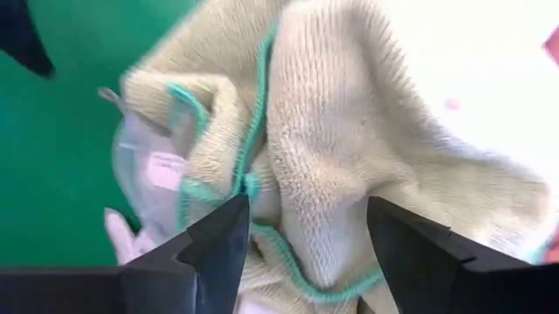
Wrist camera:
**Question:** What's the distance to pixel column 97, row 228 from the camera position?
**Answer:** 30.0 cm.

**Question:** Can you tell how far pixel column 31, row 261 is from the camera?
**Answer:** 30.9 cm.

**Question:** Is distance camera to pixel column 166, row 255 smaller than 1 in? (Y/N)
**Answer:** N.

